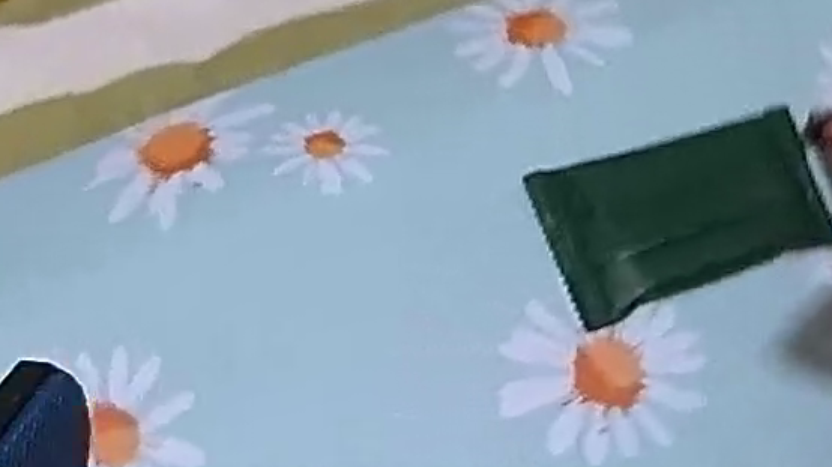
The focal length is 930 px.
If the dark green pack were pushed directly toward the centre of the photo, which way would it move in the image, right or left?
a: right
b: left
b
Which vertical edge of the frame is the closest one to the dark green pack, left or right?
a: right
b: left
a
